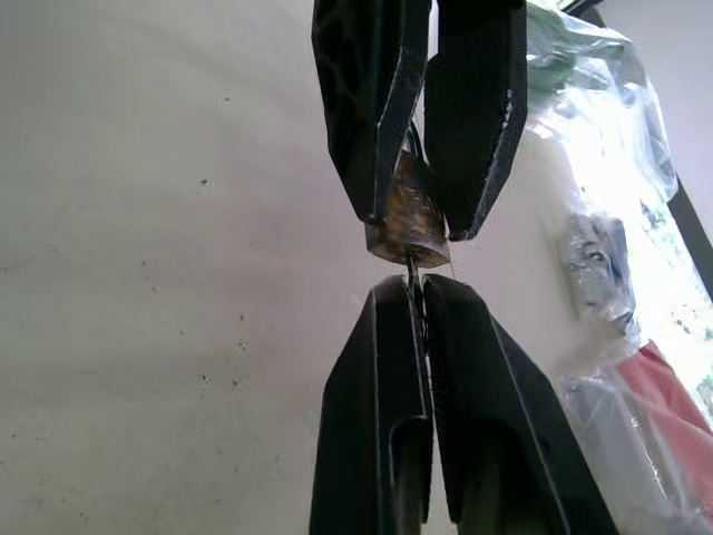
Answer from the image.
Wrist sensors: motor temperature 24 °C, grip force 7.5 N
> Depth estimate for the surface at (127, 422), please. Report lengths in centimetres. A rough figure will do. Number only.
13
> Pick the nearer of the surface at (645, 358) and the key at (412, 271).
key at (412, 271)
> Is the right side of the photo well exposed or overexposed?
Overexposed in places
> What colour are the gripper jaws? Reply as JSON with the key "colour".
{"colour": "black"}
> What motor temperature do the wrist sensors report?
24 °C
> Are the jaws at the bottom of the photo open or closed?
Almost fully closed
